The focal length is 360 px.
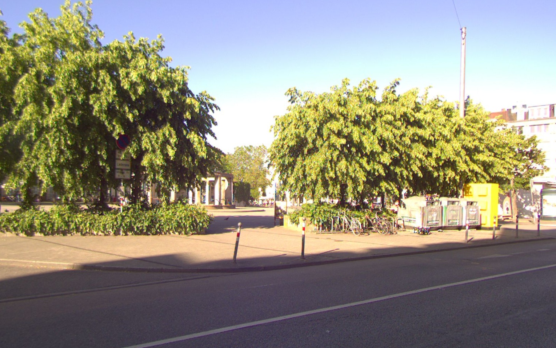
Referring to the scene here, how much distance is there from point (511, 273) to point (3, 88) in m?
14.8

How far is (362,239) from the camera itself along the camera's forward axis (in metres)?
13.1

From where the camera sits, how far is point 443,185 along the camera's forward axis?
67.7 feet

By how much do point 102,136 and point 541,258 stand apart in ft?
46.0

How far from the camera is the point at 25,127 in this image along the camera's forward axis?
11.8m

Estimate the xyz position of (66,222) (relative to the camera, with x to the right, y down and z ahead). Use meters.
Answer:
(-7.68, 1.70, 12.45)

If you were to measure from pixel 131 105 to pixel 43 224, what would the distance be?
5136 mm

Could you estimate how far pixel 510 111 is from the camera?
76677mm

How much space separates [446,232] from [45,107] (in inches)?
656

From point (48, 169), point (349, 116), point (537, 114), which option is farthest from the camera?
point (537, 114)

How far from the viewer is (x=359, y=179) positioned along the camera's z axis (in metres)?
15.9

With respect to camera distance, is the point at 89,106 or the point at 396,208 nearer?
the point at 89,106

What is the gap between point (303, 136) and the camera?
16913mm

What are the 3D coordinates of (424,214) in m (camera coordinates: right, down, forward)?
(6.92, 1.85, 17.37)

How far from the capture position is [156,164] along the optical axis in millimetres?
13197

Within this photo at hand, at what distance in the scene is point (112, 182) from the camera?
13.9 metres

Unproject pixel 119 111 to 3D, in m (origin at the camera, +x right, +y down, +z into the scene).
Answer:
(-5.64, -2.11, 12.47)

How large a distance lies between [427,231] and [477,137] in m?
8.13

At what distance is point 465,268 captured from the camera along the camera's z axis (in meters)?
8.24

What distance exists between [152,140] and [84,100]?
2.81 metres

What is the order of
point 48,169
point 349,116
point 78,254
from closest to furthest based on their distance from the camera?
point 78,254
point 48,169
point 349,116

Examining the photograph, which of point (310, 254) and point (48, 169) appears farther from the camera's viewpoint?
point (48, 169)

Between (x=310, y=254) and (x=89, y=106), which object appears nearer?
(x=310, y=254)
